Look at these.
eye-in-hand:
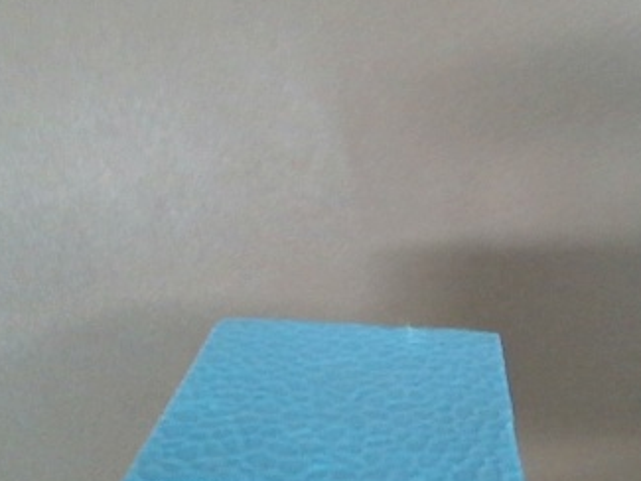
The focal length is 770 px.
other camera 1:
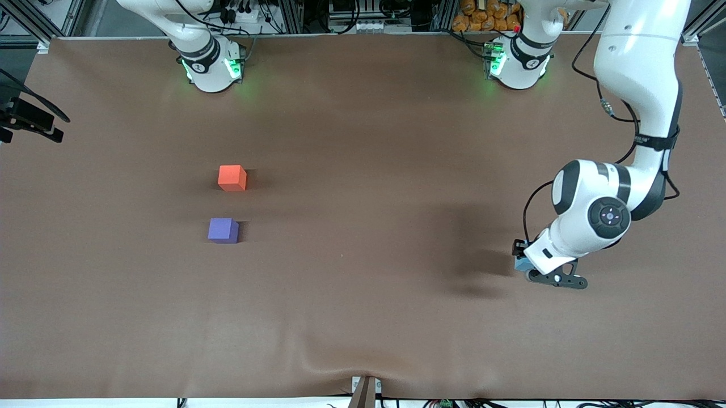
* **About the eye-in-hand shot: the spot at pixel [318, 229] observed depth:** 25.3 cm
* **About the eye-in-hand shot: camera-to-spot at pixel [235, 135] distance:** 25.2 cm
